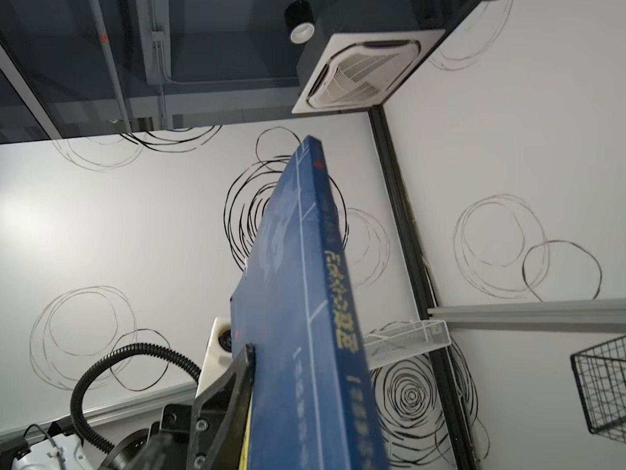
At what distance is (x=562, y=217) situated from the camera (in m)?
0.642

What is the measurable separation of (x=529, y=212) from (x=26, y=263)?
3.171 ft

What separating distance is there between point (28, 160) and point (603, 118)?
1011 mm

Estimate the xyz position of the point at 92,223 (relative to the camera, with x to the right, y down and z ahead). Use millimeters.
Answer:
(-476, -24, 666)

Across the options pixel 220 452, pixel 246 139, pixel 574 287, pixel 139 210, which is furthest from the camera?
pixel 246 139

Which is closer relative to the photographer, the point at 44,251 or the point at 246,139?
the point at 44,251

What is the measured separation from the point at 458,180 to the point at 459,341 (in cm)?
35.8

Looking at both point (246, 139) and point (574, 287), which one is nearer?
point (574, 287)

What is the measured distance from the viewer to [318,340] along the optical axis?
8.4 cm

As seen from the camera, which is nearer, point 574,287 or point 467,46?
point 574,287

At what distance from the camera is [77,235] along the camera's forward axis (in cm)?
65.0

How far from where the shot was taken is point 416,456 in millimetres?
838

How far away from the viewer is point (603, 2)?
0.553m

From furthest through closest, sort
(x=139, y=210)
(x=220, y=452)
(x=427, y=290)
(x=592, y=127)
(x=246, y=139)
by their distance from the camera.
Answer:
(x=427, y=290), (x=246, y=139), (x=139, y=210), (x=592, y=127), (x=220, y=452)

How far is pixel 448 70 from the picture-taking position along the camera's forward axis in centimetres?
78.2

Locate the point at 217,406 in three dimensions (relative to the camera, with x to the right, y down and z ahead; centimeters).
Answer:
(-5.6, 9.4, 18.7)

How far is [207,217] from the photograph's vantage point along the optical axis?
766 mm

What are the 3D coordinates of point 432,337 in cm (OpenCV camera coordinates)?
(26.6, 22.4, 83.7)

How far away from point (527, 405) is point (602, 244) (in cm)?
34.3

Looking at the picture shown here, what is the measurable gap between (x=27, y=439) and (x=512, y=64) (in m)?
0.877

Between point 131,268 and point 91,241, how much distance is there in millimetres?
99

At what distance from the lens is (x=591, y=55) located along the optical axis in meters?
0.572

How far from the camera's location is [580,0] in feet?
1.882
